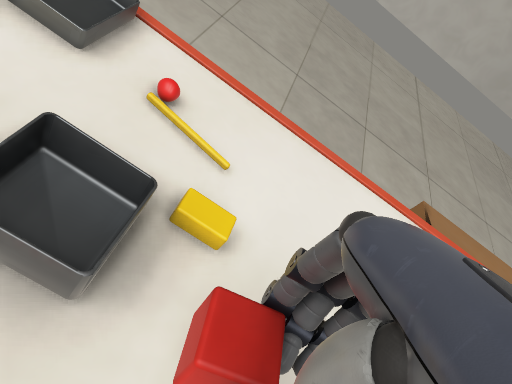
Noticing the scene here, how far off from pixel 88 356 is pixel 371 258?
0.718 ft

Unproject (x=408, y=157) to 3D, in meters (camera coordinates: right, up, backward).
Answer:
(1.103, 0.250, -2.721)

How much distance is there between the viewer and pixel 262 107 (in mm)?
530

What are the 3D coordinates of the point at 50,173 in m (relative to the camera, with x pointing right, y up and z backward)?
(-0.165, 0.015, -0.302)

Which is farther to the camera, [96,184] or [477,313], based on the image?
[96,184]

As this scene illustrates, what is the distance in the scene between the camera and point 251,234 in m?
0.39

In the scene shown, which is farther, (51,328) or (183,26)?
(183,26)

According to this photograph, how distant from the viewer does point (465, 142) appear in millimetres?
3681

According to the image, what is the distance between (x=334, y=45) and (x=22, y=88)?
3.20 metres

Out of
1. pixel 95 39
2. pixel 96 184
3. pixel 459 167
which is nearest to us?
pixel 96 184

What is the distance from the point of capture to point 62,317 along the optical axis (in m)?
0.25

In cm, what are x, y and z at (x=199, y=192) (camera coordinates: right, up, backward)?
(-5.7, -0.1, -38.2)

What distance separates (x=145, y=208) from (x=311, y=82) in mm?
2376

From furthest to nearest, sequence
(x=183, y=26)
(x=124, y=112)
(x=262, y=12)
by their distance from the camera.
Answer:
(x=262, y=12)
(x=183, y=26)
(x=124, y=112)

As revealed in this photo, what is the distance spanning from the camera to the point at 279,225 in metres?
0.42

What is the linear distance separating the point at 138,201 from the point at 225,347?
19.3 centimetres

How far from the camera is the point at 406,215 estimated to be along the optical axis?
0.58 meters

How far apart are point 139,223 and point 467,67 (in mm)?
6135

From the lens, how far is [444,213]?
2.52 meters

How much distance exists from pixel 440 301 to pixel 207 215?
26.9 cm

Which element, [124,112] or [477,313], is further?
[124,112]

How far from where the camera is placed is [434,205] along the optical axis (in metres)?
2.51

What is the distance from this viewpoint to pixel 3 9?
0.38m
